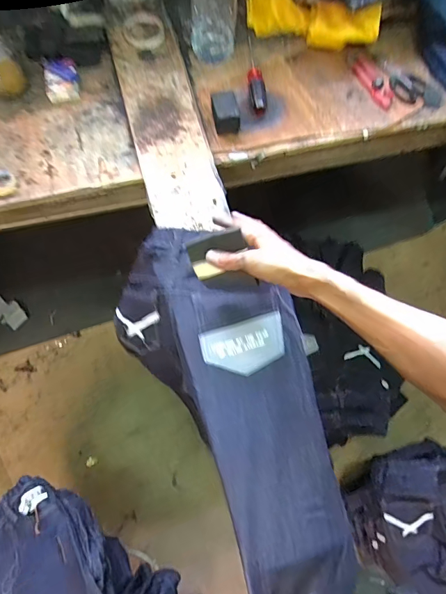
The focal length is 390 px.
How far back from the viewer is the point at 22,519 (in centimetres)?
73.8

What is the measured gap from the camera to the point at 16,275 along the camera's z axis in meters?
1.424

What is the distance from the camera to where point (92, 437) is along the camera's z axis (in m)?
1.361

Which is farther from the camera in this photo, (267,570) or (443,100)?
(443,100)

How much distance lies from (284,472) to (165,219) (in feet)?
1.375

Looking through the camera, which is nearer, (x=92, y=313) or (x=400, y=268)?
(x=92, y=313)

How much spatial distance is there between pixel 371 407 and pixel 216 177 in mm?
787

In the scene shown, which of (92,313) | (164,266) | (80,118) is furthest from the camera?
(92,313)

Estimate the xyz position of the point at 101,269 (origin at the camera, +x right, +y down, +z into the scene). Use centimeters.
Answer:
(-44.0, -9.9, 141.4)

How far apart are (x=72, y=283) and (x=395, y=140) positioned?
1140 mm

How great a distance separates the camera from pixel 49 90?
2.513 feet

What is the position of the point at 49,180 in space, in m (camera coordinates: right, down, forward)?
(-0.308, -0.206, 0.687)

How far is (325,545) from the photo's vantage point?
45.9cm

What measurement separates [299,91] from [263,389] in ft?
2.007

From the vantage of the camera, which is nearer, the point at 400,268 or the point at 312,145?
the point at 312,145

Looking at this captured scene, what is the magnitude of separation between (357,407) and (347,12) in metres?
0.941

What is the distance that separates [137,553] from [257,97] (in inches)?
52.32

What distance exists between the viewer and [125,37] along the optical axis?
82.0 centimetres

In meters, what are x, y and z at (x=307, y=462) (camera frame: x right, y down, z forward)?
(0.105, 0.208, 0.489)

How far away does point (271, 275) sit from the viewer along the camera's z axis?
1.504ft

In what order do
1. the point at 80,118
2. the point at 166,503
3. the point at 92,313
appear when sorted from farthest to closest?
the point at 92,313
the point at 166,503
the point at 80,118

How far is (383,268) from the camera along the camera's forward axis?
1703 mm

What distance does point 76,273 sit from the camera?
143.0 cm
